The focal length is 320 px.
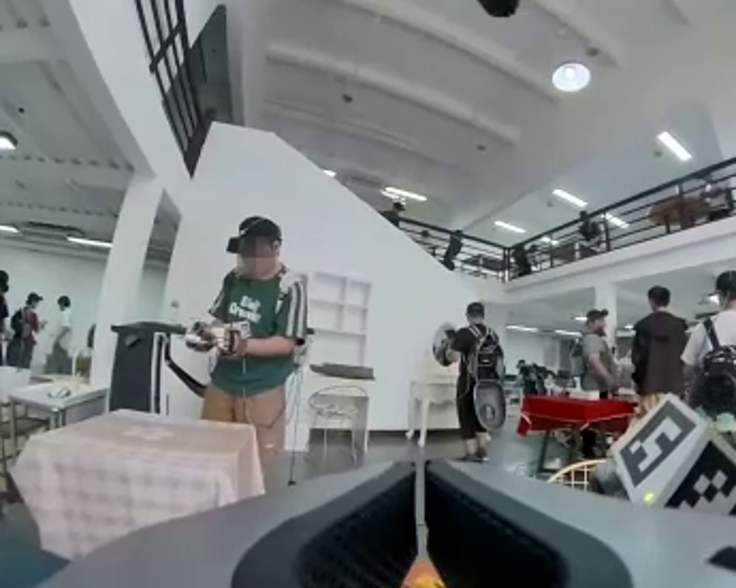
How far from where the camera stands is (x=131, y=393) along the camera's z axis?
2011 mm

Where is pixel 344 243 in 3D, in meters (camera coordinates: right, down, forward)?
(-0.295, -0.621, 3.990)

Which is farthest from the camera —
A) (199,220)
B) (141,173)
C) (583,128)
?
(583,128)

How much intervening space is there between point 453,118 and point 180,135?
4.746 m

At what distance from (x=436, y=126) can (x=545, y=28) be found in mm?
2740

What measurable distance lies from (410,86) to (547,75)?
245.5 centimetres

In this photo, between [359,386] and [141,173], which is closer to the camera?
[141,173]

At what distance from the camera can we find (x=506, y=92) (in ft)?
16.679

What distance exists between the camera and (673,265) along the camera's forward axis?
3104mm

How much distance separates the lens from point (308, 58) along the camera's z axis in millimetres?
4760

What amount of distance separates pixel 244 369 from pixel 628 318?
600.9 cm

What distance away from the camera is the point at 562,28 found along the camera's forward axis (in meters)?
3.630

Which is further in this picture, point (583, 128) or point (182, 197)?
point (583, 128)

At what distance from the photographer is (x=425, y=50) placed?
4.620 m

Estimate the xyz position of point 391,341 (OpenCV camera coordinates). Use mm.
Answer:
(292, 614, 4066)

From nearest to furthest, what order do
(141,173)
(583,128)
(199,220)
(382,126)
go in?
(141,173), (199,220), (583,128), (382,126)

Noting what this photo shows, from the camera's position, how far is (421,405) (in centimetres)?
395.0

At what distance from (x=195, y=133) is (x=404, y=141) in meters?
4.226

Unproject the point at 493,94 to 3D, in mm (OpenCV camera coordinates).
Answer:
(2220, -3787, 5193)

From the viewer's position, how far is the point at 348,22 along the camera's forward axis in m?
4.248

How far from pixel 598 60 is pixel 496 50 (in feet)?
5.832

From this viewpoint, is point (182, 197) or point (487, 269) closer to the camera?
point (182, 197)

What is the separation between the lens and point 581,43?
371.8 centimetres
